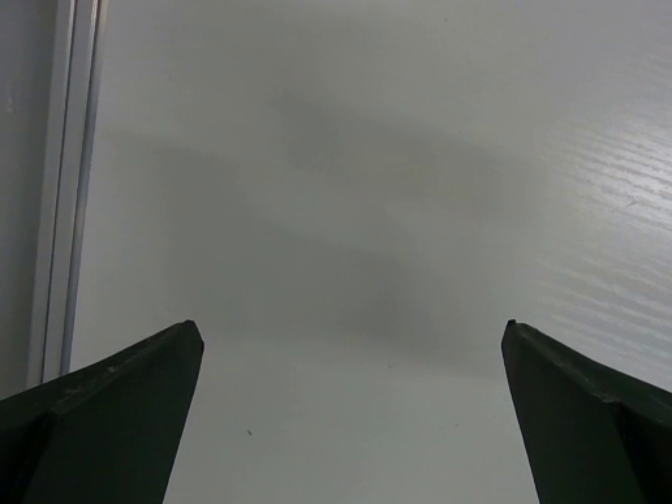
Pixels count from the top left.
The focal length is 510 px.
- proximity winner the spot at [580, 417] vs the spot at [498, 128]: the spot at [580, 417]
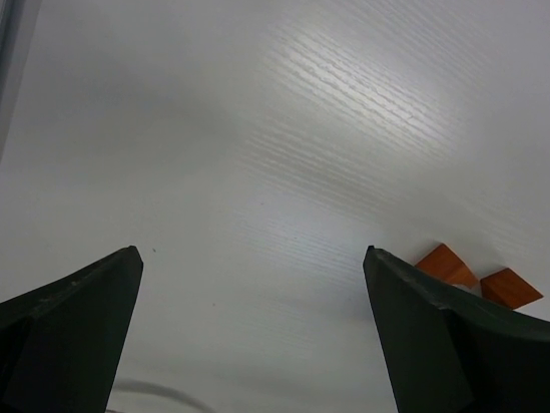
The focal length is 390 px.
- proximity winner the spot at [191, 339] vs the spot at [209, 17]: the spot at [209, 17]
